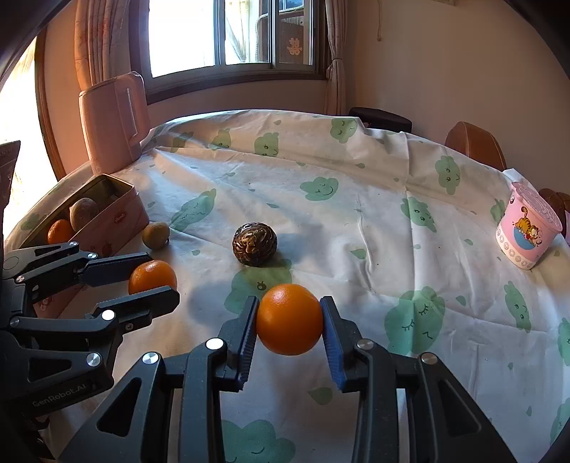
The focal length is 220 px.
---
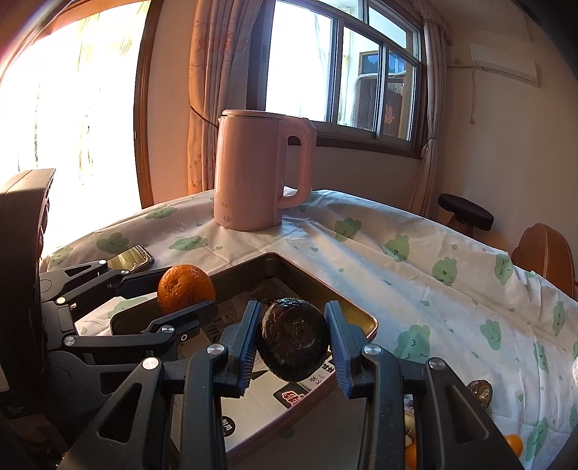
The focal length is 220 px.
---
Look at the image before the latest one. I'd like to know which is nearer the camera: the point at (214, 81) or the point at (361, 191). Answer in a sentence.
The point at (361, 191) is closer to the camera.
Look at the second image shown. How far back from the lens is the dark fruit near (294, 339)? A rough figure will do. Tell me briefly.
Somewhere near 9 centimetres.
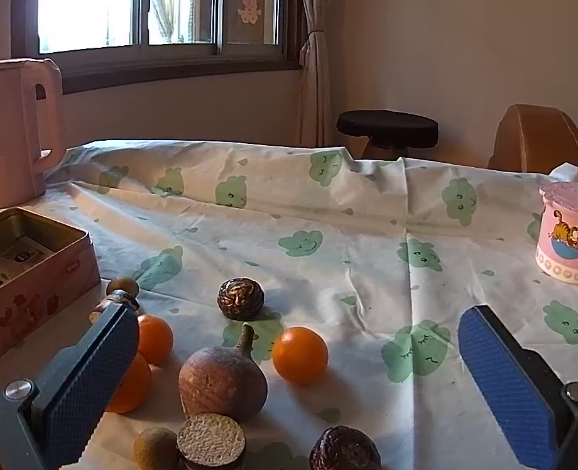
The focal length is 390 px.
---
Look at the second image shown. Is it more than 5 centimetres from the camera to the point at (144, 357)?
Yes
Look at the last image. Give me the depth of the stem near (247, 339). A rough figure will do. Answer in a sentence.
The depth is 22 centimetres.
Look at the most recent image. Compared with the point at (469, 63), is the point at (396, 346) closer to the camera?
Yes
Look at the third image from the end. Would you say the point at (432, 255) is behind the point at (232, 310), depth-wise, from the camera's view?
Yes
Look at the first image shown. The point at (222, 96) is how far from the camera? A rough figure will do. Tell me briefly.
113 centimetres from the camera.
